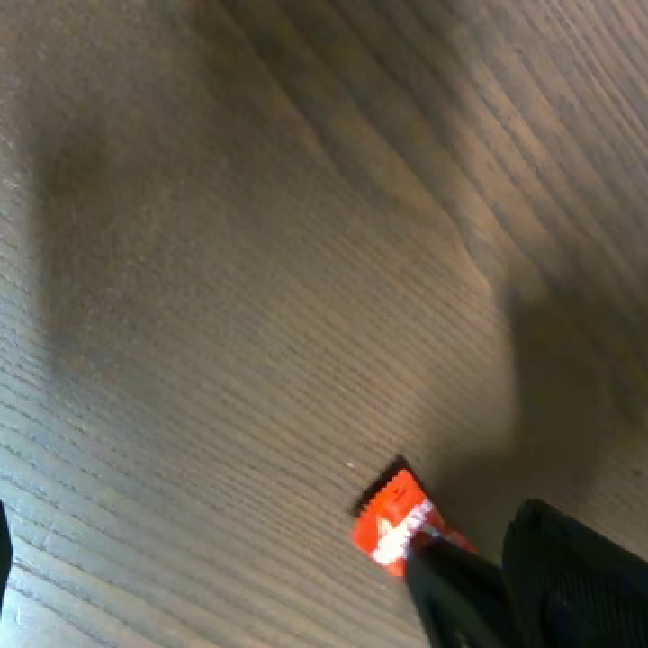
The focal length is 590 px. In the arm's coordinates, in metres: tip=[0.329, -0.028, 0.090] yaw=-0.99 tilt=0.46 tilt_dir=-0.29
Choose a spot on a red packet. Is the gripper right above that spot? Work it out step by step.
Red packet: at (398, 519)
Where the gripper would land: (138, 378)
Error right in the image: about 0.100 m
Error up in the image: about -0.064 m
Image right, in the arm's axes = (cos(yaw), sin(yaw)) = (cos(-0.99), sin(-0.99)) = (0.549, -0.836)
Image up, in the arm's axes = (-sin(yaw), cos(yaw)) = (0.836, 0.549)
Move = error right * image right + error up * image up = 0.100 * (0.549, -0.836) + (-0.064) * (0.836, 0.549) = (0.001, -0.119) m
Goal = tip + move = (0.329, -0.028) + (0.001, -0.119) = (0.330, -0.147) m
Length of the move = sqrt(0.001^2 + (-0.119)^2) = 0.119 m
Lined up (within 0.02 m)? 0.119 >= 0.02, so no
